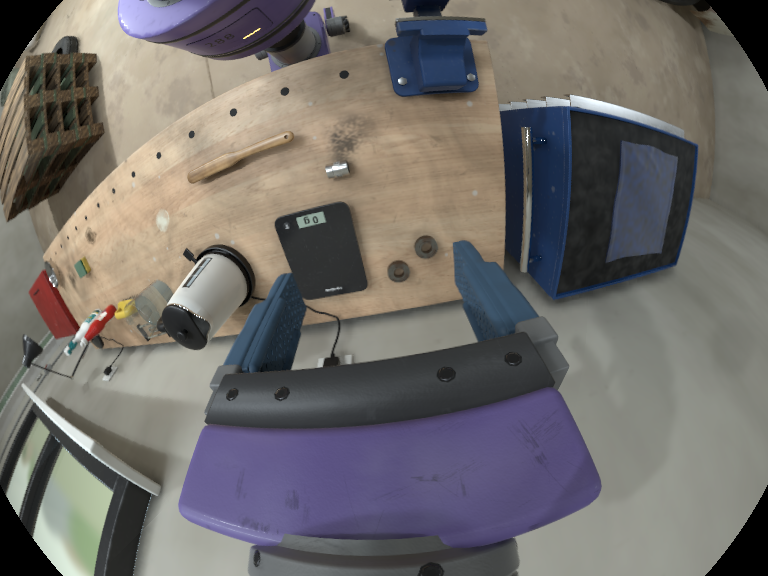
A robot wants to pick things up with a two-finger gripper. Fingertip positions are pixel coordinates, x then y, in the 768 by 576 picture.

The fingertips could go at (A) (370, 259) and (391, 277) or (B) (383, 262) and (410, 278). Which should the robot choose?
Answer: B

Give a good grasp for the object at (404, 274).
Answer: [[382, 272], [414, 266]]

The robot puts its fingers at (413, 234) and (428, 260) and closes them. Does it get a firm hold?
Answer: Yes

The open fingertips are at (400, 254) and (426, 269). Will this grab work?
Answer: No

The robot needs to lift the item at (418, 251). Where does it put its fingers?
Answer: [[410, 252], [440, 239]]

